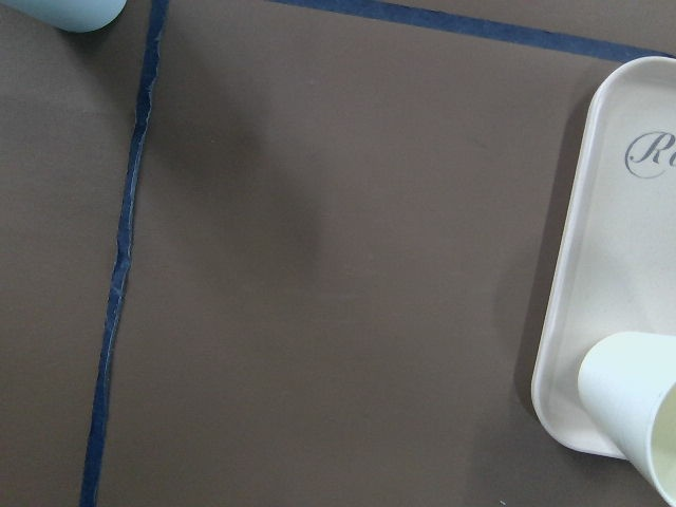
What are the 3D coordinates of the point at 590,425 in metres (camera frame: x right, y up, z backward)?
(0.142, -0.095, -0.276)

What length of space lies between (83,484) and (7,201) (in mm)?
168

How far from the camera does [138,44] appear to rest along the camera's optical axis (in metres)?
0.27

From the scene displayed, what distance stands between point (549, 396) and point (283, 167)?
0.648ft

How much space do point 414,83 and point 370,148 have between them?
4.3 cm

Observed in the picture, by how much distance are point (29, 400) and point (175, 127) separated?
0.18 metres

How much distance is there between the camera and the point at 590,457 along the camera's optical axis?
28.2cm

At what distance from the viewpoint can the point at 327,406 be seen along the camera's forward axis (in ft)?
0.92

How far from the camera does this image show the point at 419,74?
0.27 m

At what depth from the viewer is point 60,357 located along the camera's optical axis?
0.28 meters

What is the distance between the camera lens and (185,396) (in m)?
0.28

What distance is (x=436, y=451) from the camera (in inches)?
11.10

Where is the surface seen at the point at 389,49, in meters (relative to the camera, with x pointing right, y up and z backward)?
(0.028, 0.114, -0.270)

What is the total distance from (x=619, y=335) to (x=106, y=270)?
0.29 metres

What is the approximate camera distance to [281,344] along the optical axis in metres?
0.28

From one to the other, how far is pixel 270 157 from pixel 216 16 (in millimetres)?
82

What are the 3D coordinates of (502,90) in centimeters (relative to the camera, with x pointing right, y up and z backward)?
(9.0, 9.2, -27.1)

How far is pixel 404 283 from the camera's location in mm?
277
